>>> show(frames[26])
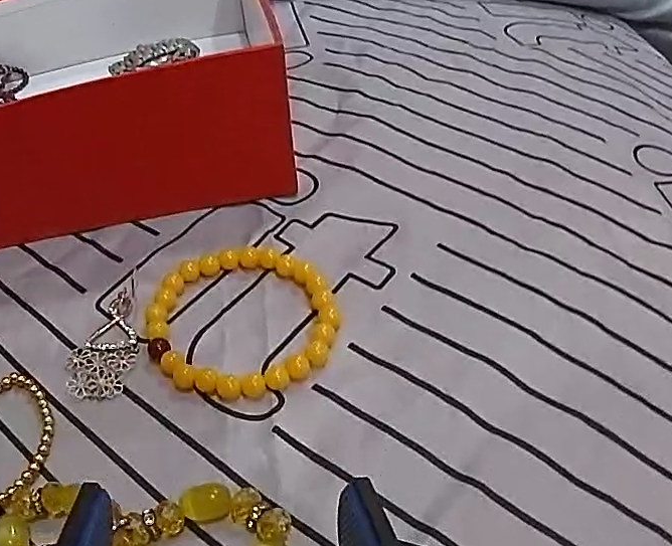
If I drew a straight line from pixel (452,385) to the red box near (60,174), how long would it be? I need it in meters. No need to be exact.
~0.16 m
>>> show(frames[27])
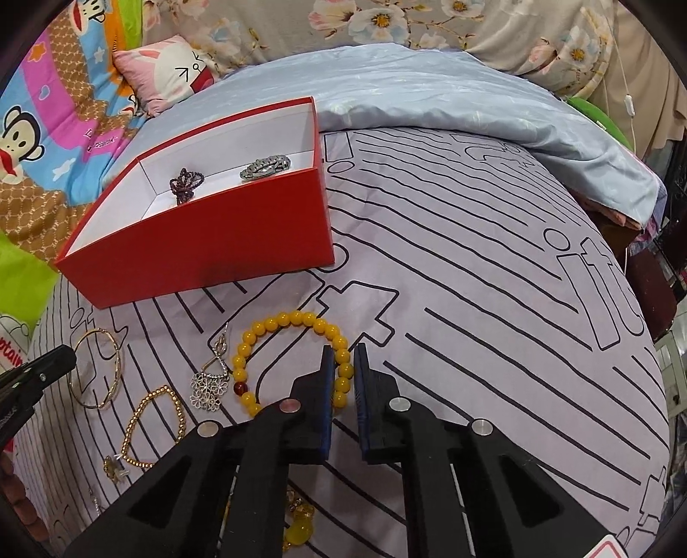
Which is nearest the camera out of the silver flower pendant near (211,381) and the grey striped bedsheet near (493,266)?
The silver flower pendant is nearer.
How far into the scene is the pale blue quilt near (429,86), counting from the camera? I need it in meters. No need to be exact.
0.33 m.
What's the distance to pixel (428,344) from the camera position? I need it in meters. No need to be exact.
0.13 m from the camera.
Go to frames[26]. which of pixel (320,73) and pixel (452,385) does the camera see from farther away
That's pixel (320,73).
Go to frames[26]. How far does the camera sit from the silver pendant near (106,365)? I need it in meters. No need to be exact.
About 0.19 m from the camera.
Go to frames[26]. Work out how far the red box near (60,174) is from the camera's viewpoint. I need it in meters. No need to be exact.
I'd say 0.22 m.
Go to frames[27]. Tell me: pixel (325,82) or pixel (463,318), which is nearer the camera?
Looks like pixel (463,318).
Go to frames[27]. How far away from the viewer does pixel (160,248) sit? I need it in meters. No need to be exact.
0.13 m.
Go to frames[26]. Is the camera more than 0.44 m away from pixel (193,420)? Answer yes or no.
no
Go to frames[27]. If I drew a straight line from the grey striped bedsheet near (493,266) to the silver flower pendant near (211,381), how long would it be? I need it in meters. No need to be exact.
Just about 0.18 m.
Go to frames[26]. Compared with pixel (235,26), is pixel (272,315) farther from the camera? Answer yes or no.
no
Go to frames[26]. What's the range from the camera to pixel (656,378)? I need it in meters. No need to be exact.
It's roughly 0.18 m from the lens.
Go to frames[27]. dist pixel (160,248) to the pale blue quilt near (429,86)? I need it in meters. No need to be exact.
~0.45 m
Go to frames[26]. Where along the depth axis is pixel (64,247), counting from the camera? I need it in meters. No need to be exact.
Somewhere near 0.23 m.
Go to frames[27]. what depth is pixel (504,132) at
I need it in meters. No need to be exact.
Pixel (504,132) sits about 0.26 m away.
